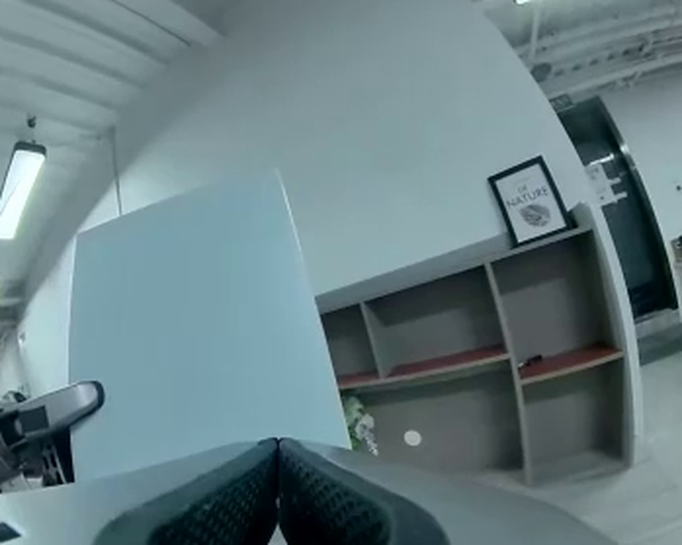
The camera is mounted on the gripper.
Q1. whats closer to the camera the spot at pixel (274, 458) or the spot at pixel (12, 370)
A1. Pretty sure it's the spot at pixel (274, 458).

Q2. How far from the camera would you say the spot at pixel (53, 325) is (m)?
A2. 2.04 m, roughly.

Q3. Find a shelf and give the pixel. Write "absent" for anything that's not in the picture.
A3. (479, 362)

